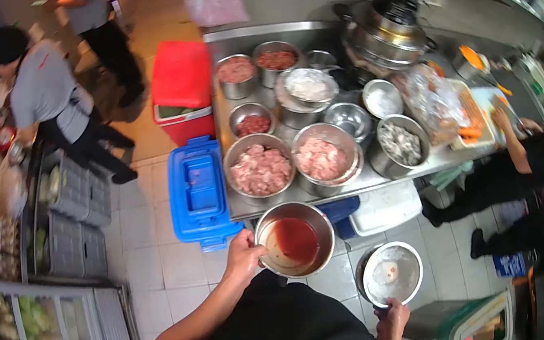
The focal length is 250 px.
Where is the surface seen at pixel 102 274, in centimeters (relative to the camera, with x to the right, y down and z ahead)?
(-126.3, 77.9, 142.1)

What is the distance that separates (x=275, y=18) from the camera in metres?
0.843

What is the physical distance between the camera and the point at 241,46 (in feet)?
3.357

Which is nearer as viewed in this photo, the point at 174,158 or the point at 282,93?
the point at 282,93

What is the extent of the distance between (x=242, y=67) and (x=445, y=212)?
1942 mm

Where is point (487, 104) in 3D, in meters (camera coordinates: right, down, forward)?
(1.389, -0.414, 1.113)

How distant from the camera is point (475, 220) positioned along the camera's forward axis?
1.767 m

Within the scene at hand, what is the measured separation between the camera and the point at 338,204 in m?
1.047

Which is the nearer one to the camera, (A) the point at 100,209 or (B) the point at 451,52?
(B) the point at 451,52

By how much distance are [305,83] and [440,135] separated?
0.520m

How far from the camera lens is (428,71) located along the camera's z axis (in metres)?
0.741

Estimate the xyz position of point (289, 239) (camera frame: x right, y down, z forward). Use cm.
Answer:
(4.4, 18.1, 63.1)

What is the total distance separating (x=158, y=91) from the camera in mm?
940

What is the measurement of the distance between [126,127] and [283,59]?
1.563 metres

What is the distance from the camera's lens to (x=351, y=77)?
95.1cm

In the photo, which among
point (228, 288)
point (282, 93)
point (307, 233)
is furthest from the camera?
point (282, 93)

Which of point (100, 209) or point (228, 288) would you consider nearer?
point (228, 288)

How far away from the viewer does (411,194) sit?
1.323 meters

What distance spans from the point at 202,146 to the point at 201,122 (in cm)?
11.3

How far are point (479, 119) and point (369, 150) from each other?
0.710 metres

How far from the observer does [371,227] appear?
1.258 m

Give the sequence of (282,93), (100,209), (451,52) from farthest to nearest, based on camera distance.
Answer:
(100,209) → (451,52) → (282,93)

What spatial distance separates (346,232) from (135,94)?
209.0 cm
